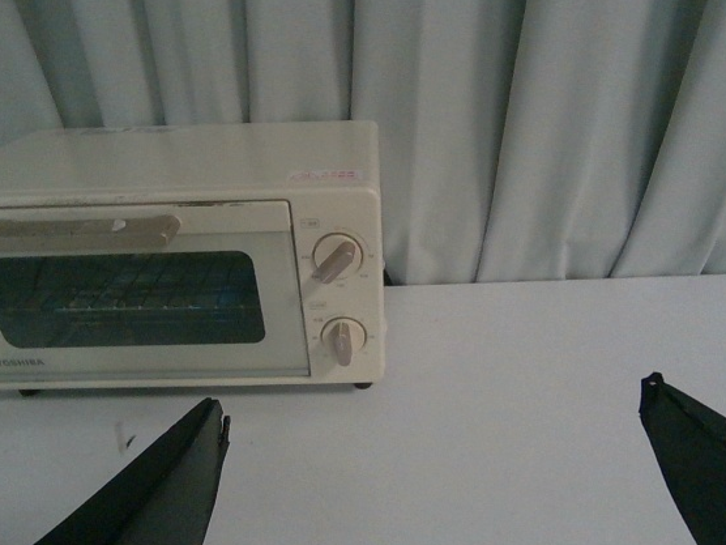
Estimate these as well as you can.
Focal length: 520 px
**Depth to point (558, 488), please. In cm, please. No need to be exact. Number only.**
38

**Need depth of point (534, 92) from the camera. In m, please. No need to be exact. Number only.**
0.49

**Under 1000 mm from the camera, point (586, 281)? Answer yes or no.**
yes

